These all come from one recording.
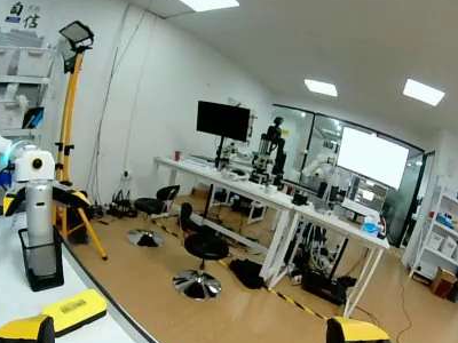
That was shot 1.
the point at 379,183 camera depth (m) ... 1.75
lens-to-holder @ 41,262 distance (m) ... 0.30
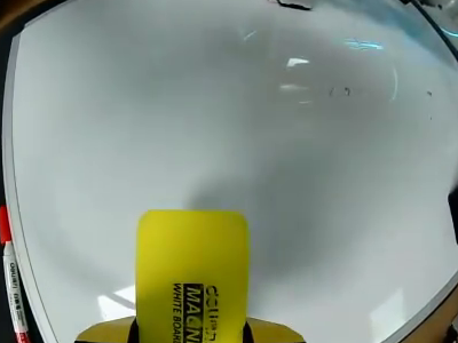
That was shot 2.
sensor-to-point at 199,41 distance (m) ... 0.23
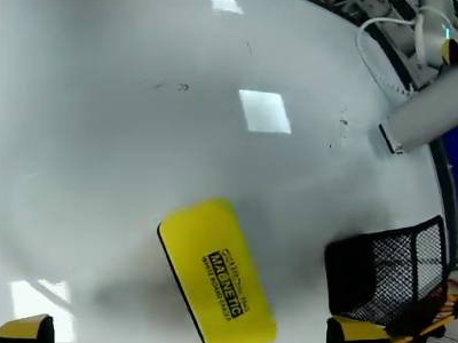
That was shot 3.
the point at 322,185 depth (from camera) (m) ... 0.23
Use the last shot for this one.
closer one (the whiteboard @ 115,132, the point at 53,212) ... point at 53,212
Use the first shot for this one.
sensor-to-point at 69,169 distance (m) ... 2.18
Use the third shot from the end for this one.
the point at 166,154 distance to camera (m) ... 3.41
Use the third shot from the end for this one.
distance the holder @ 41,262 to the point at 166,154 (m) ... 3.19
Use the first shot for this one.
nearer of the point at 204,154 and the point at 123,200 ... point at 123,200
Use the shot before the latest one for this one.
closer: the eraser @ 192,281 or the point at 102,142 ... eraser @ 192,281
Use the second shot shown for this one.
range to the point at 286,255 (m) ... 0.18
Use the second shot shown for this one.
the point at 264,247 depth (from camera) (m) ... 0.18
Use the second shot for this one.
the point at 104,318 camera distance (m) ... 0.15
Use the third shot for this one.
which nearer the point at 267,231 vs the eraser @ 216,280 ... eraser @ 216,280
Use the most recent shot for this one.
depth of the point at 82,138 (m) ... 0.16
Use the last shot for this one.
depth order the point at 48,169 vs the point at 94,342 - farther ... point at 48,169
